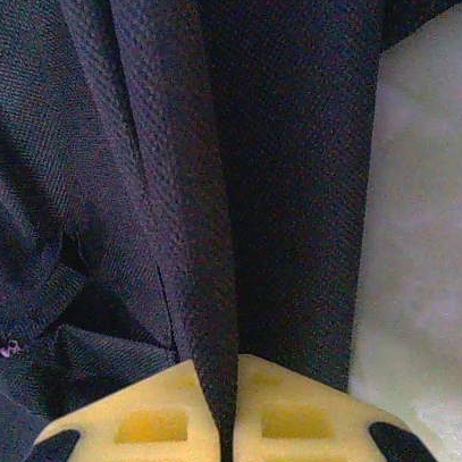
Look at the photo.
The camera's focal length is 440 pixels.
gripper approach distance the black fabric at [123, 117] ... 6 millimeters
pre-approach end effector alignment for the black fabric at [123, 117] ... 18 millimeters left, then 54 millimeters up
